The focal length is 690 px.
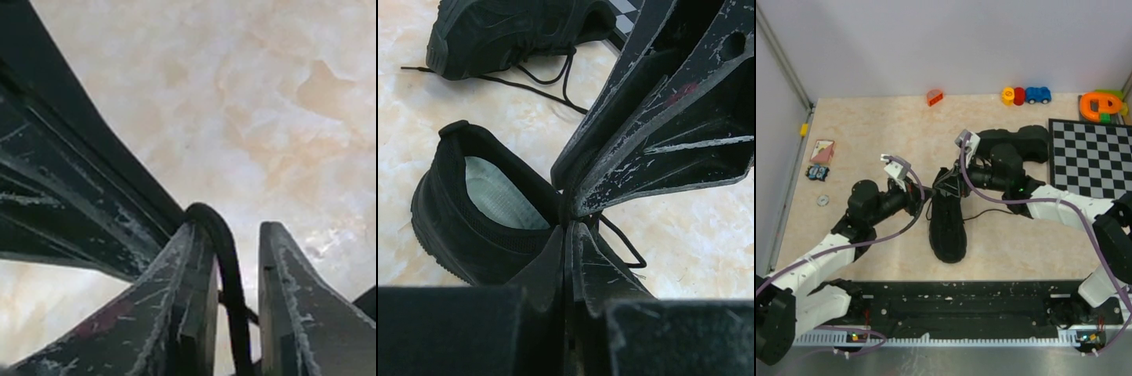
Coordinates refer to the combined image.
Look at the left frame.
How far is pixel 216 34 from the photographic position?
16.46 inches

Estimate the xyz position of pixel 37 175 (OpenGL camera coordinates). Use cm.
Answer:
(-3.1, 0.3, -14.7)

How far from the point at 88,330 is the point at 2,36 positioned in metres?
0.081

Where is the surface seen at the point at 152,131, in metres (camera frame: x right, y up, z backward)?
(-0.020, 0.034, -0.408)

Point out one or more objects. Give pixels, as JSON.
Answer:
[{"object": "lace", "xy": [222, 262]}]

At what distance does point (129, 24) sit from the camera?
45.5 centimetres

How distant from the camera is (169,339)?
88mm

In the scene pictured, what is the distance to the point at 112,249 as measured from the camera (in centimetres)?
16.4

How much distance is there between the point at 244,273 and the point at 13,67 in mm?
217

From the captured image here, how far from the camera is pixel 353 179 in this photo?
0.339 m

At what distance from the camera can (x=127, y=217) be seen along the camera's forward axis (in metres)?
0.154

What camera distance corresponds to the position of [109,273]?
173mm

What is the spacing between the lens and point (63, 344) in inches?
3.39

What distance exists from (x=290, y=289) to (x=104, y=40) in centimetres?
38.1
